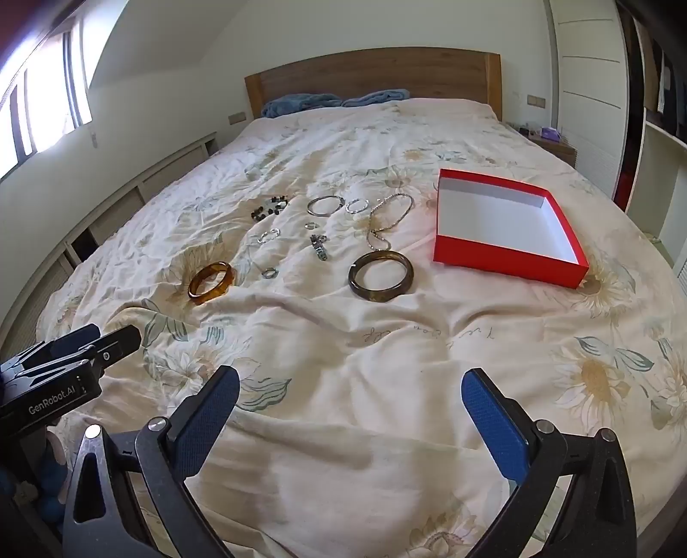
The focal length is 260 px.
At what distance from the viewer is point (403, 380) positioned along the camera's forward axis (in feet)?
0.659

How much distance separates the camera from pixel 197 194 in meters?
0.699

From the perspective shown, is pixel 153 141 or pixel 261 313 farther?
pixel 153 141

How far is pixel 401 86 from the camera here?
4.507ft

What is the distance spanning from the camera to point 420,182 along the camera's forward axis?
0.456m

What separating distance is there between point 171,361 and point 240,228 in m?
0.276

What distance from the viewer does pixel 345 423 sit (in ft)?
0.602

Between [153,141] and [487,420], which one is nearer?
[487,420]

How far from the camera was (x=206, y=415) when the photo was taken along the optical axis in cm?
7.0

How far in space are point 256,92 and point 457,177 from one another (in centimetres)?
195.2

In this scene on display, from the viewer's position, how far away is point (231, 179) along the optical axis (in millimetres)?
652

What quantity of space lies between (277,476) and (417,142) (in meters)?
0.852

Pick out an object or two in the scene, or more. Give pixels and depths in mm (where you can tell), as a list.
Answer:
- flowered bedspread (344, 365): 227 mm
- dark bangle (381, 275)
- open red box (507, 258): 258 mm

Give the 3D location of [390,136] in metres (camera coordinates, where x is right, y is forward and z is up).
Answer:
(0.137, 0.783, 0.532)

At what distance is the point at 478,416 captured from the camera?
3.20 inches

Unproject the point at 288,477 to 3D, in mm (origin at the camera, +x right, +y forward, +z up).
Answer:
(-44, 151, -132)

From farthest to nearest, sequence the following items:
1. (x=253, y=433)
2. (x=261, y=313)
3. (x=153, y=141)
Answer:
1. (x=153, y=141)
2. (x=261, y=313)
3. (x=253, y=433)

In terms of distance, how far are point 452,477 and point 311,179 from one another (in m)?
0.585
